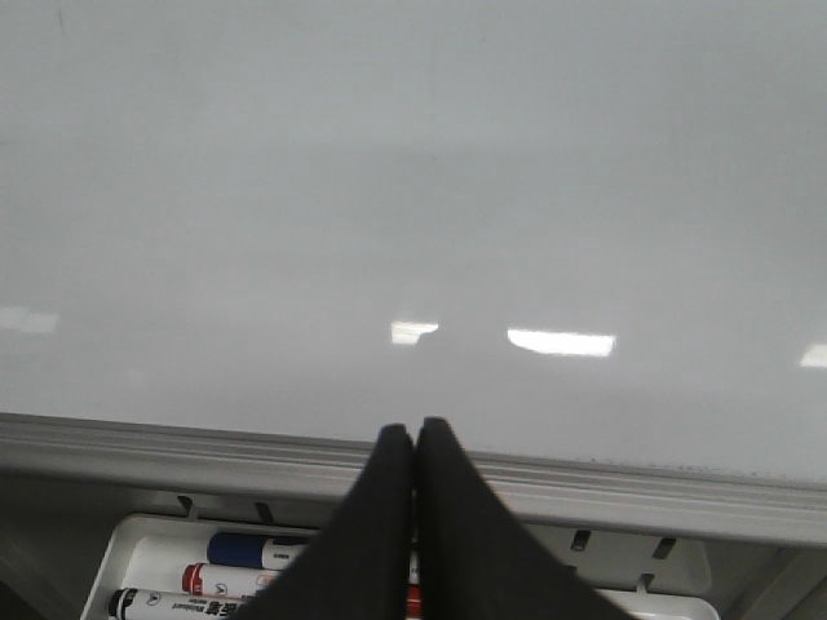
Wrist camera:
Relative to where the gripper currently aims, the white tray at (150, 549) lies 14cm to the left and 18cm down.
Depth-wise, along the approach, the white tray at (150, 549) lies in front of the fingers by 18cm.
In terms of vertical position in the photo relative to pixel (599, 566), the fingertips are further up.
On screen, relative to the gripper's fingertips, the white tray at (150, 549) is lower.
